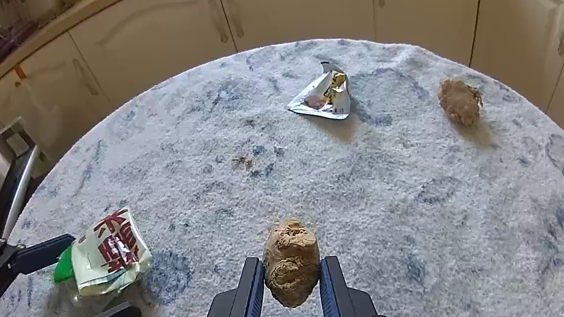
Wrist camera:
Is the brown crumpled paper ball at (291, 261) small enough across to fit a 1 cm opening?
nope
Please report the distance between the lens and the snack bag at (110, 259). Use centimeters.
12.9 cm, roughly.
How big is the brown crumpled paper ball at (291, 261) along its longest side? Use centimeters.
around 3.6 cm
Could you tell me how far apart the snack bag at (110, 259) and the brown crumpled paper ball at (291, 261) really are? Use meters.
They're about 0.088 m apart.
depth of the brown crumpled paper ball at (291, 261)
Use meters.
About 0.113 m.
